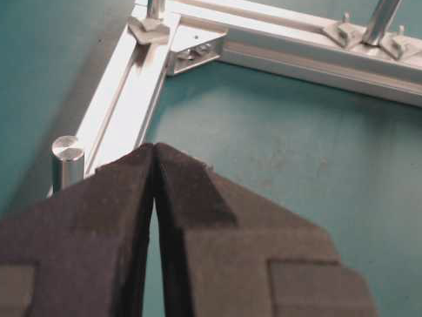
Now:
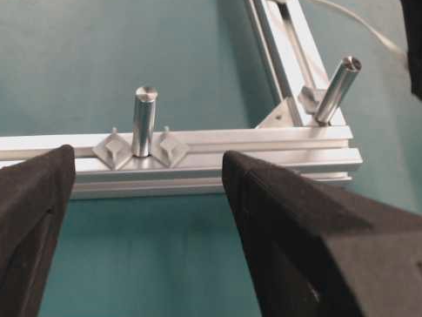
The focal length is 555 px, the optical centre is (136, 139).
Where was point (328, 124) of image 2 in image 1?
out of view
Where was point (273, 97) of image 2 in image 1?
out of view
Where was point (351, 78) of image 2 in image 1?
out of view
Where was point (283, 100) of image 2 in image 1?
out of view
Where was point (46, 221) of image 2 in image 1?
on the gripper
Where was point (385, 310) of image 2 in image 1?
on the gripper
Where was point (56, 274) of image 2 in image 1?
out of view
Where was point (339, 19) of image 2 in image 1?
out of view
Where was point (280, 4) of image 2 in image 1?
out of view
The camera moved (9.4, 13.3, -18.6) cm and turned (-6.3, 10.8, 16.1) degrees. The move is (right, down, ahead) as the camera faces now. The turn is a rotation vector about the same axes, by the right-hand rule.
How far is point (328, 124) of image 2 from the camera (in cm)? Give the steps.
Same point in image 1: out of view, so can't triangulate
Depth ≈ 37.3 cm
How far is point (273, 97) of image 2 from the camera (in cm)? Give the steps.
Same point in image 1: out of view, so can't triangulate
Depth ≈ 41.7 cm
